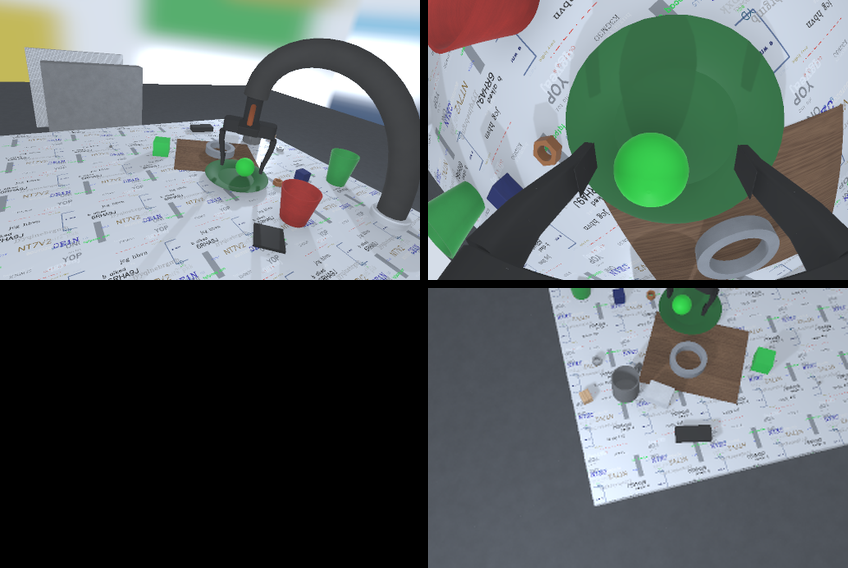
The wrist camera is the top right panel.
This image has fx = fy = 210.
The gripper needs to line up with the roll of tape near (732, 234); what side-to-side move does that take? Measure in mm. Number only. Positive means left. -69
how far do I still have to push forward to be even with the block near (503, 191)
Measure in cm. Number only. 0.6
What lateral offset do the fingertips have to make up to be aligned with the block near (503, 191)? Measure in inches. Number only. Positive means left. +7.2
